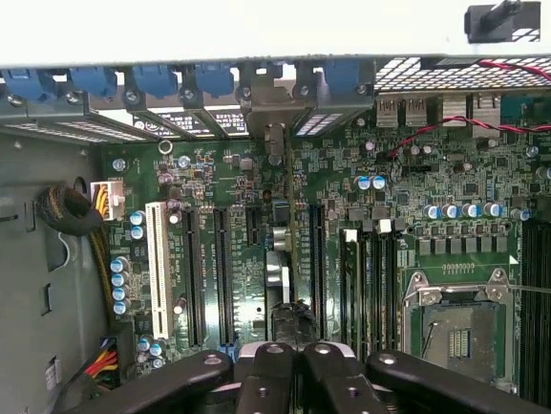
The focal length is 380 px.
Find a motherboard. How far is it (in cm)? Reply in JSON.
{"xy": [398, 250], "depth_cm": 24.9}
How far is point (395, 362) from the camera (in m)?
0.10
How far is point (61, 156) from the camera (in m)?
0.20
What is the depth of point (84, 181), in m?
0.23
